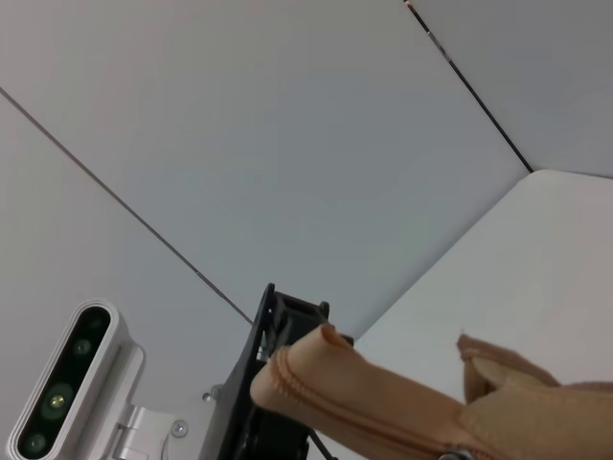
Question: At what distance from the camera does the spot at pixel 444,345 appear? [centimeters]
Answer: About 62.1 centimeters

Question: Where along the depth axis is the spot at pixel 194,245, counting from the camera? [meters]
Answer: About 0.710 meters

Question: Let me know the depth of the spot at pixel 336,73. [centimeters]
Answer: About 71.6 centimeters

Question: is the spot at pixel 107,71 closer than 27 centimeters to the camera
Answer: Nope

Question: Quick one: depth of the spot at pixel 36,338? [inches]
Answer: About 27.0 inches

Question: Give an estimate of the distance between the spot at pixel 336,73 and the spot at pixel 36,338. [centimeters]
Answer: About 47.7 centimeters

